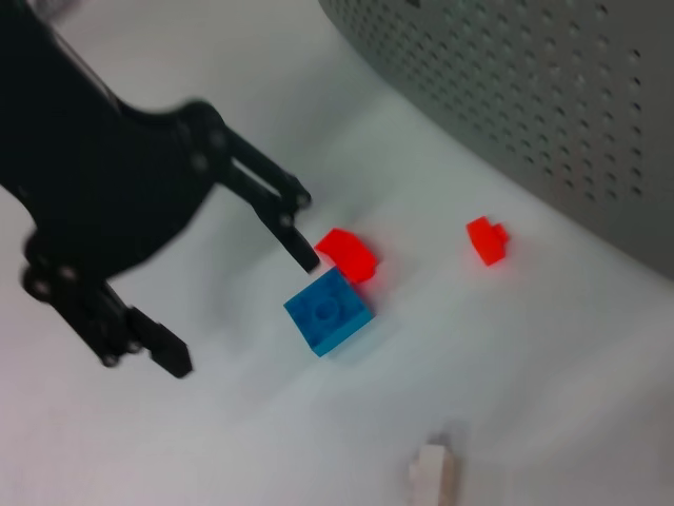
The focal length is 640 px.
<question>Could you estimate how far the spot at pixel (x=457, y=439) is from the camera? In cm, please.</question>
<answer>about 25.9 cm</answer>
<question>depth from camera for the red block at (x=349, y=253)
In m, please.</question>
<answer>about 0.308 m</answer>
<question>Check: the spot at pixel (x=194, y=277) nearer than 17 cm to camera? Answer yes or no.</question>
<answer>no</answer>
